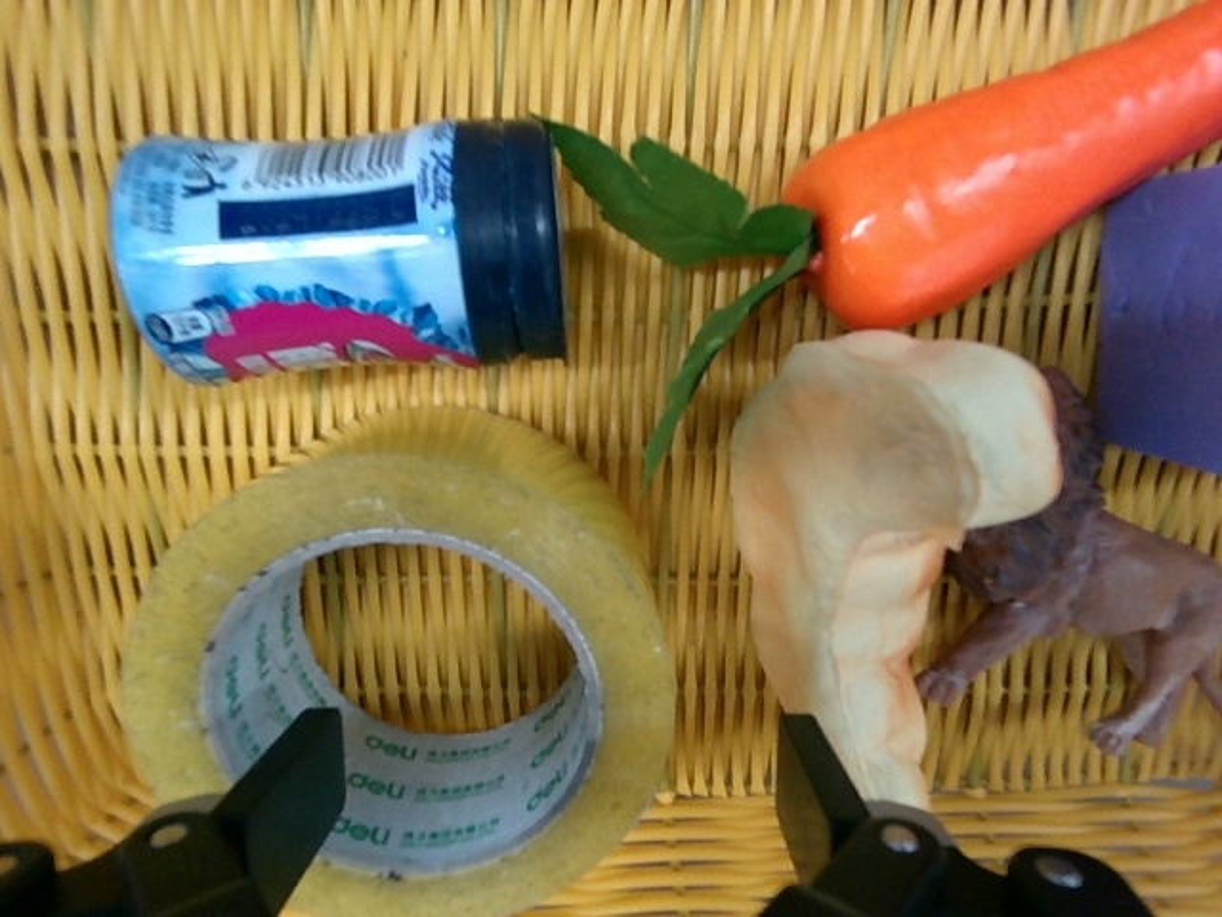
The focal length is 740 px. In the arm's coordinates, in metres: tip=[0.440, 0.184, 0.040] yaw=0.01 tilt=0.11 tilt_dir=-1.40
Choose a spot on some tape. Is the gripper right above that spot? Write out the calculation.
Tape: pixel (478, 822)
Spot straight below the gripper: (567, 728)
Error right in the picture ~ -0.023 m
Error up in the picture ~ -0.029 m
Picture right, in the arm's axes = (cos(yaw), sin(yaw)) = (cos(0.01), sin(0.01)) = (1.000, 0.010)
Picture up, in the arm's axes = (-sin(yaw), cos(yaw)) = (-0.010, 1.000)
Move = error right * picture right + error up * picture up = -0.023 * (1.000, 0.010) + (-0.029) * (-0.010, 1.000) = (-0.023, -0.029) m
New position = tip + move = (0.440, 0.184) + (-0.023, -0.029) = (0.417, 0.155) m
Length of the move = sqrt((-0.023)**2 + (-0.029)**2) = 0.037 m
Lined up (within 0.02 m)? 0.037 >= 0.02, so no
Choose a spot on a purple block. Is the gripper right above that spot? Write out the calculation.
Purple block: pixel (1159, 329)
Spot straight below the gripper: (567, 728)
Error right in the picture ~ 0.133 m
Error up in the picture ~ 0.086 m
Picture right, in the arm's axes = (cos(yaw), sin(yaw)) = (cos(0.01), sin(0.01)) = (1.000, 0.010)
Picture up, in the arm's axes = (-sin(yaw), cos(yaw)) = (-0.010, 1.000)
Move = error right * picture right + error up * picture up = 0.133 * (1.000, 0.010) + 0.086 * (-0.010, 1.000) = (0.132, 0.087) m
New position = tip + move = (0.440, 0.184) + (0.132, 0.087) = (0.572, 0.271) m
Length of the move = sqrt(0.132**2 + 0.087**2) = 0.158 m
Lined up (within 0.02 m)? 0.158 >= 0.02, so no
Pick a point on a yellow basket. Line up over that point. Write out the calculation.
Yellow basket: pixel (121, 453)
Spot straight below the gripper: (567, 728)
Error right in the picture ~ -0.113 m
Error up in the picture ~ 0.056 m
Picture right, in the arm's axes = (cos(yaw), sin(yaw)) = (cos(0.01), sin(0.01)) = (1.000, 0.010)
Picture up, in the arm's axes = (-sin(yaw), cos(yaw)) = (-0.010, 1.000)
Move = error right * picture right + error up * picture up = -0.113 * (1.000, 0.010) + 0.056 * (-0.010, 1.000) = (-0.114, 0.055) m
New position = tip + move = (0.440, 0.184) + (-0.114, 0.055) = (0.326, 0.239) m
Length of the move = sqrt((-0.114)**2 + 0.055**2) = 0.127 m
Already lined up (within 0.02 m)? 0.127 >= 0.02, so no
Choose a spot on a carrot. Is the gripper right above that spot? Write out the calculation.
Carrot: pixel (930, 201)
Spot straight below the gripper: (567, 728)
Error right in the picture ~ 0.074 m
Error up in the picture ~ 0.111 m
Picture right, in the arm's axes = (cos(yaw), sin(yaw)) = (cos(0.01), sin(0.01)) = (1.000, 0.010)
Picture up, in the arm's axes = (-sin(yaw), cos(yaw)) = (-0.010, 1.000)
Move = error right * picture right + error up * picture up = 0.074 * (1.000, 0.010) + 0.111 * (-0.010, 1.000) = (0.073, 0.112) m
New position = tip + move = (0.440, 0.184) + (0.073, 0.112) = (0.513, 0.296) m
Length of the move = sqrt(0.073**2 + 0.112**2) = 0.134 m
Lined up (within 0.02 m)? 0.134 >= 0.02, so no
